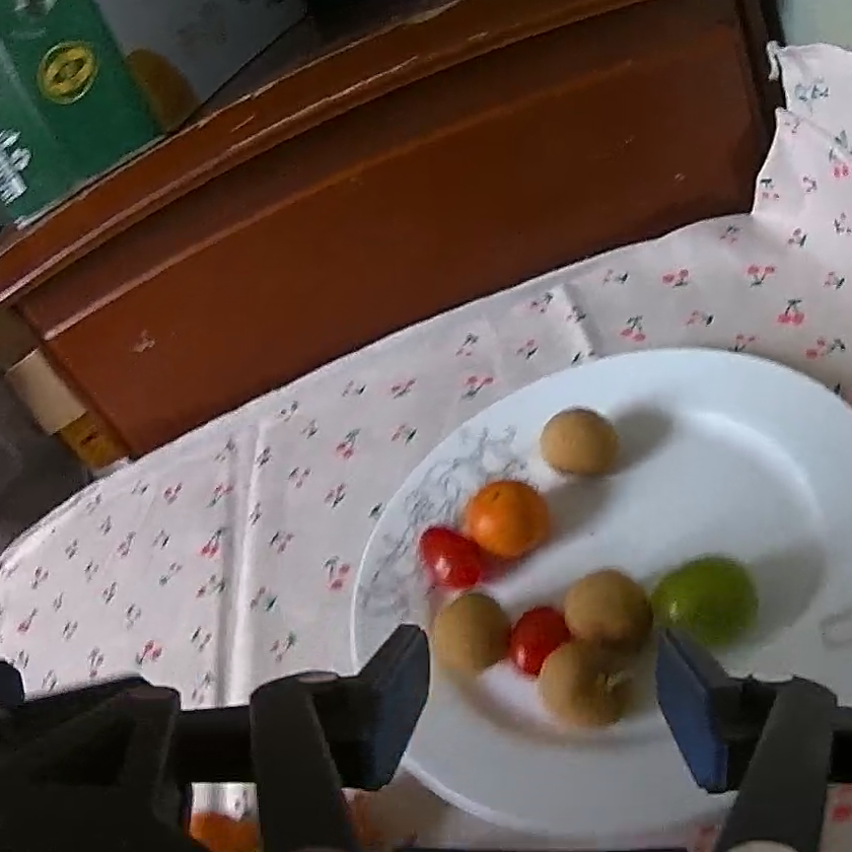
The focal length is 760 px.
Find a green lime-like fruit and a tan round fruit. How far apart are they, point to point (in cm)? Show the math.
Green lime-like fruit: at (705, 600), depth ≈ 22.0 cm
Tan round fruit: at (578, 441), depth ≈ 28.8 cm
Gap in the image plane ≈ 6.1 cm
Depth gap = 28.8 − 22.0 = 6.8 cm
Straight-line distance = √(gap in the image plane² + depth gap²) = √(6.1² + 6.8²) = 9.1 cm
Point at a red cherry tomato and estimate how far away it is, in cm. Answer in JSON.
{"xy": [449, 557], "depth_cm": 27.9}
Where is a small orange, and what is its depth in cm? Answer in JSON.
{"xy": [507, 518], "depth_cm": 27.6}
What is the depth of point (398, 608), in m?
0.28
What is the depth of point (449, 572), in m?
0.28
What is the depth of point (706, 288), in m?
0.37
